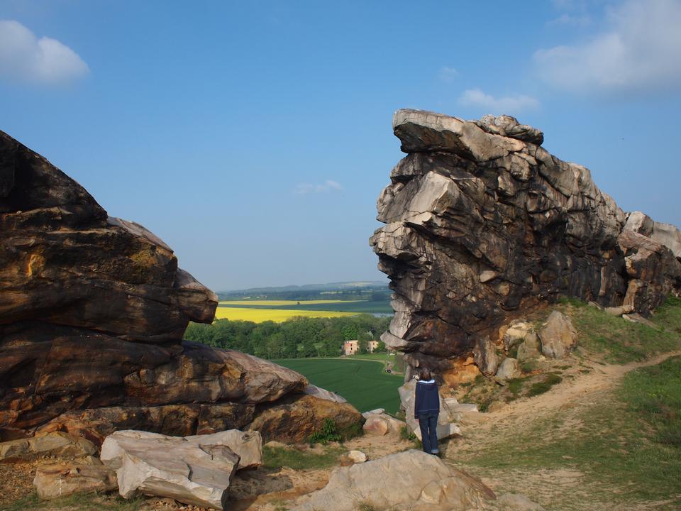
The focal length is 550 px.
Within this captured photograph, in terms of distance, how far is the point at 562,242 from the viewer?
3431 cm

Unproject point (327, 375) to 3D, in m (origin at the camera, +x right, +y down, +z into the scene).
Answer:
(-1.82, 16.54, 75.44)

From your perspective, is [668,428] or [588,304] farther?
[588,304]

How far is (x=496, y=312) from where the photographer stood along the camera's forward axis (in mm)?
29828

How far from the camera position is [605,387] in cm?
2248

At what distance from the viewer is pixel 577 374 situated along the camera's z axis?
25.1m

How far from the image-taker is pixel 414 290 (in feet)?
89.8

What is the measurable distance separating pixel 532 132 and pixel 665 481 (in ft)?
69.1

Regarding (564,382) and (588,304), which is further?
(588,304)

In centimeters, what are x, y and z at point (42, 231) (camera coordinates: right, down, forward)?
(-814, -67, 1491)

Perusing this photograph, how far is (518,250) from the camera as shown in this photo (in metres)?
30.8

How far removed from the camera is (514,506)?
11820 mm

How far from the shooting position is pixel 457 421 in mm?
22234

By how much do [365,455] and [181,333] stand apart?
728 centimetres

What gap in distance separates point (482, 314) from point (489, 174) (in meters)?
7.43

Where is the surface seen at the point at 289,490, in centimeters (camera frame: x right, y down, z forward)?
(-134, 621, 1444)

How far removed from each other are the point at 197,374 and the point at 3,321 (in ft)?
19.8

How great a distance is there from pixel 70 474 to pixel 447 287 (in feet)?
64.9

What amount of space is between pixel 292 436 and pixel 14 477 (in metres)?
9.60

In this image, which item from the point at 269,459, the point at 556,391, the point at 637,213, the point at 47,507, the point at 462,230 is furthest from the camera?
the point at 637,213

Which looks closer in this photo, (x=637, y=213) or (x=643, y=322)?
(x=643, y=322)

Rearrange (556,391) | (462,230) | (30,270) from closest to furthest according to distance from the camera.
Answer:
(30,270) → (556,391) → (462,230)

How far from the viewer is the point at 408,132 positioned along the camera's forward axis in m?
27.9
